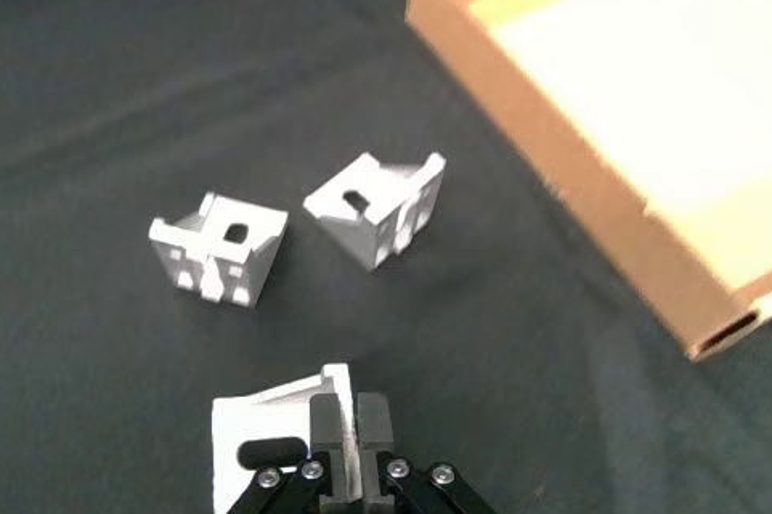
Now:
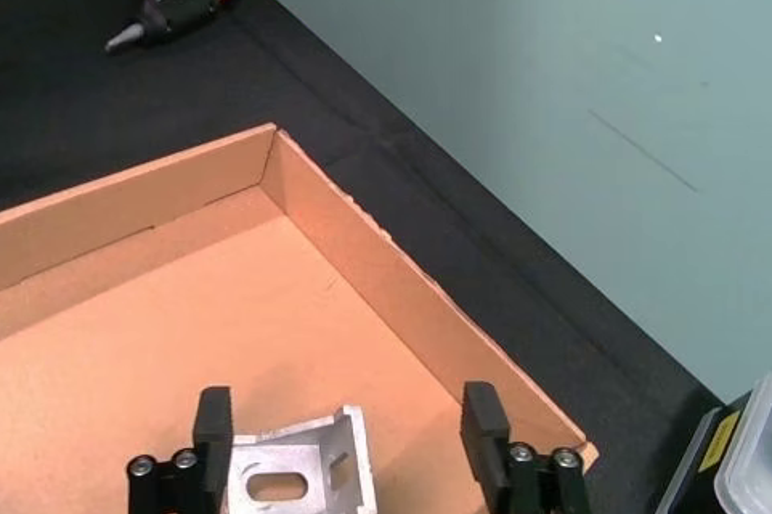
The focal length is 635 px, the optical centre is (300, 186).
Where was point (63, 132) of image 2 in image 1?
out of view
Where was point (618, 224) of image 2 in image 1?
out of view
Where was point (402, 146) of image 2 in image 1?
out of view
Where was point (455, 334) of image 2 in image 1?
out of view
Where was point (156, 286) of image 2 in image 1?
out of view
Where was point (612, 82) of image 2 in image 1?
out of view
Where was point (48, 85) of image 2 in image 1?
out of view
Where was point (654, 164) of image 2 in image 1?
out of view
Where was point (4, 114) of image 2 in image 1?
out of view
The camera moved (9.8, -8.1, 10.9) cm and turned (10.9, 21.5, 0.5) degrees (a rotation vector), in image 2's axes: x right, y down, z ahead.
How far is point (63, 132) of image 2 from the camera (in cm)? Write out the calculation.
Same point in image 1: out of view, so can't triangulate
Estimated depth: about 32.7 cm
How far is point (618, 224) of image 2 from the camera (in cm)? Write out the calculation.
Same point in image 1: out of view, so can't triangulate
Estimated depth: about 61.8 cm
